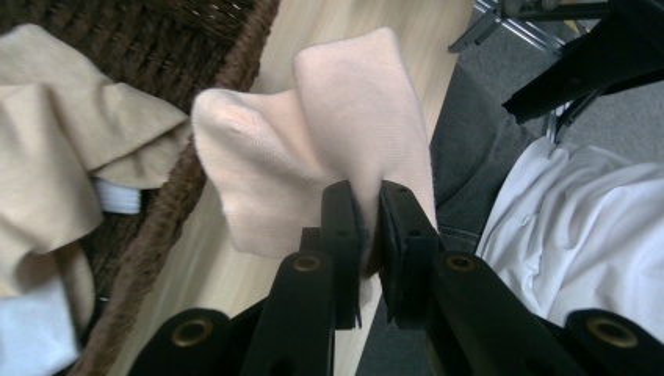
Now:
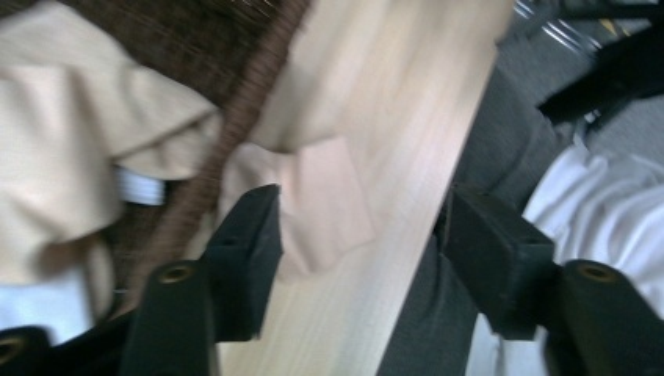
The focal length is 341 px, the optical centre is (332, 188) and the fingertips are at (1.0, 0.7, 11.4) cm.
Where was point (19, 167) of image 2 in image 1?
[0, 182]
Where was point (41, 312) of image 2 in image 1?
[27, 323]
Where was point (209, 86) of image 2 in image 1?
[181, 98]
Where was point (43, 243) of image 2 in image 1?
[26, 255]
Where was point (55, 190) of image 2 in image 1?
[35, 202]
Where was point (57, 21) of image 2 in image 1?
[30, 42]
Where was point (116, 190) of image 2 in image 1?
[96, 201]
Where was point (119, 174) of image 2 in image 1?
[98, 186]
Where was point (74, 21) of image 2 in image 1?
[47, 41]
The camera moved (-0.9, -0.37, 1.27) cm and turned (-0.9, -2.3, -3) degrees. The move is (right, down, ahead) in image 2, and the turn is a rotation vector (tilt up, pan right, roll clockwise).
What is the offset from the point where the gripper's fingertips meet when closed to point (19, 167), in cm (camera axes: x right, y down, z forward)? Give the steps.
In image 1: (0, 182)
Lens distortion: small
With the camera's turn undone = (0, 182) rotated by (0.9, 2.3, 3) degrees = (26, 161)
Disparity in x = 26 - 19 = 7 px, too small to triangulate
Depth by eye ≈ 15.1 cm
Right of the camera ≈ -14.0 cm
Down from the camera ≈ -1.0 cm
Offset = (right, down, depth) - fingertips = (-14.0, -1.0, 15.1) - (1.0, 0.7, 11.4) = (-15.0, -1.7, 3.7) cm
Would closing now pinch that exact spot? no
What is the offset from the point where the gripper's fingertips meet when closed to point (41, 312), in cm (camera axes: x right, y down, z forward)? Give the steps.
In image 1: (27, 323)
Lens distortion: small
With the camera's turn undone = (27, 323) rotated by (0.9, 2.3, 3) degrees = (46, 297)
Disparity in y = 297 - 312 = -15 px
Pixels from centre = 297 - 188 = 109 px
Depth = (focal length * move down - pixels from centre * move ahead) / disparity = (341 * (-0.37) - 109 * 1.27) / (-15) = (-126.17 - 138.43) / (-15) = -264.6 / (-15) = 17.6 cm
Right of the camera ≈ -15.2 cm
Down from the camera ≈ 6.5 cm
Offset = (right, down, depth) - fingertips = (-15.2, 6.5, 17.6) - (1.0, 0.7, 11.4) = (-16.2, 5.8, 6.2) cm
Would closing now pinch that exact spot? no
